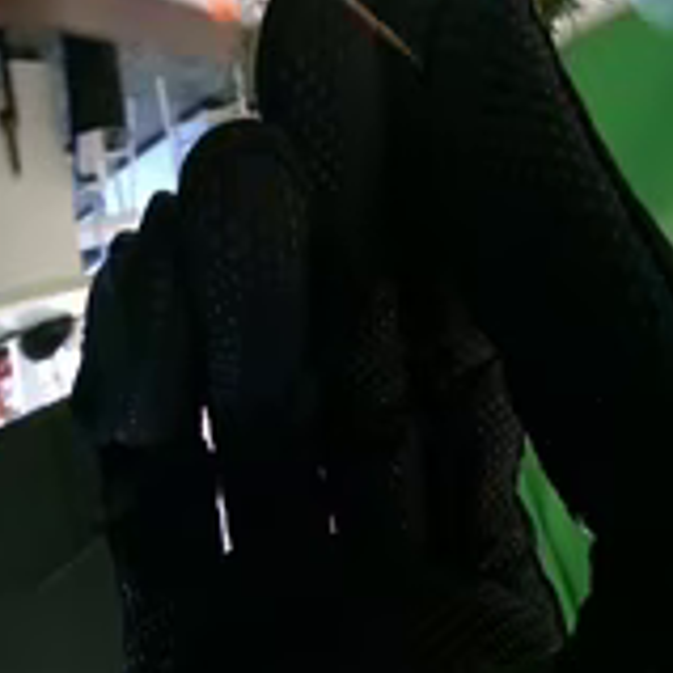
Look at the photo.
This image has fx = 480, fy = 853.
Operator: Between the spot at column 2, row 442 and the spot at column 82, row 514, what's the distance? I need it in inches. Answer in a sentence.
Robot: The vector from the spot at column 2, row 442 to the spot at column 82, row 514 has a length of 5.5 inches.
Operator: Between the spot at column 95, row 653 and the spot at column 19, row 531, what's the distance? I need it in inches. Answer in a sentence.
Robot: The vector from the spot at column 95, row 653 to the spot at column 19, row 531 has a length of 6.8 inches.
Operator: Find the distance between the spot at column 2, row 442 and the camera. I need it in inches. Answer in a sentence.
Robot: The estimated depth of the spot at column 2, row 442 from the camera is 29.2 inches.
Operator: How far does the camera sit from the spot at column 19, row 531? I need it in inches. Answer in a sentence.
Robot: The depth of the spot at column 19, row 531 is 29.4 inches.
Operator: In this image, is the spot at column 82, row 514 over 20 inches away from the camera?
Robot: Yes.
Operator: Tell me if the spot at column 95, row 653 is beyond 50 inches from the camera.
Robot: No.
